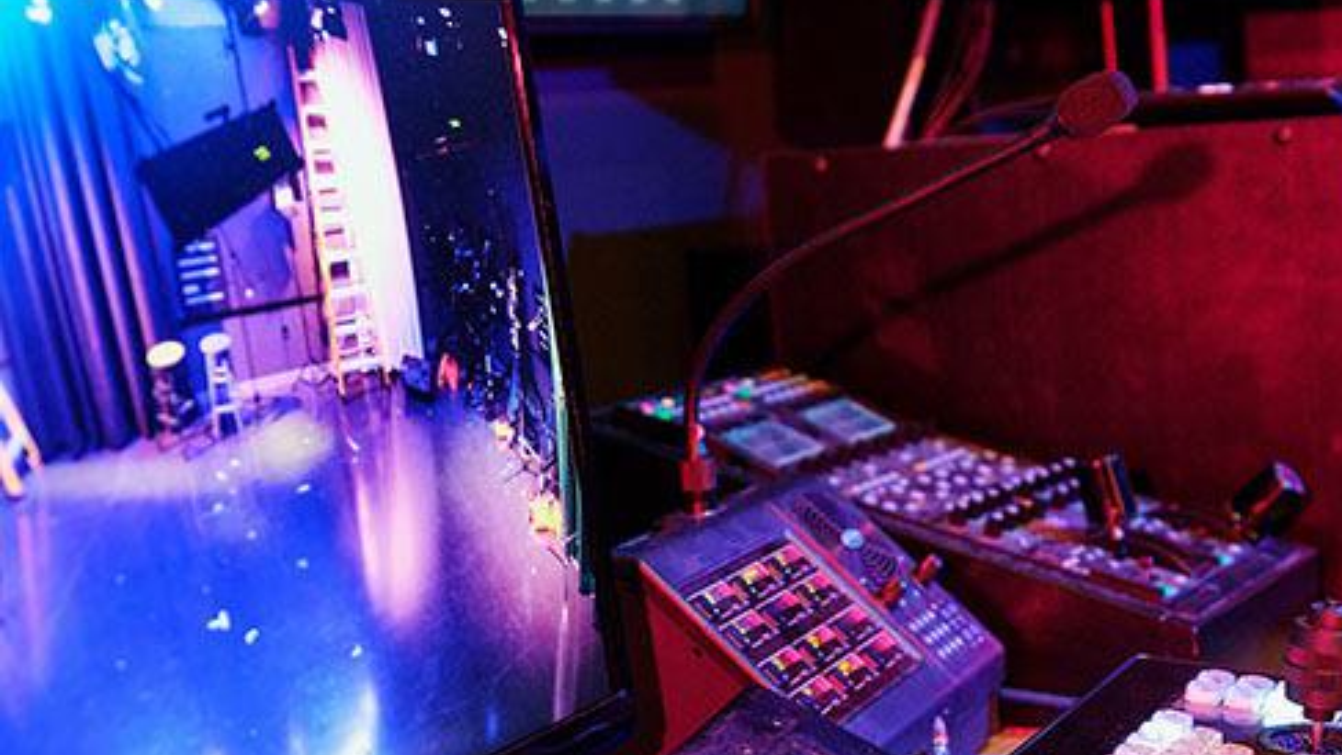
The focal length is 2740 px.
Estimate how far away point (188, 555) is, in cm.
113.4
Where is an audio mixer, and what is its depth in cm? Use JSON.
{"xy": [1020, 530], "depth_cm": 168.8}
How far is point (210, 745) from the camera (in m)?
1.141
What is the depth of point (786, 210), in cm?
191.0
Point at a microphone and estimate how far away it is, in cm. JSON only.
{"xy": [1062, 122], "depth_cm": 151.2}
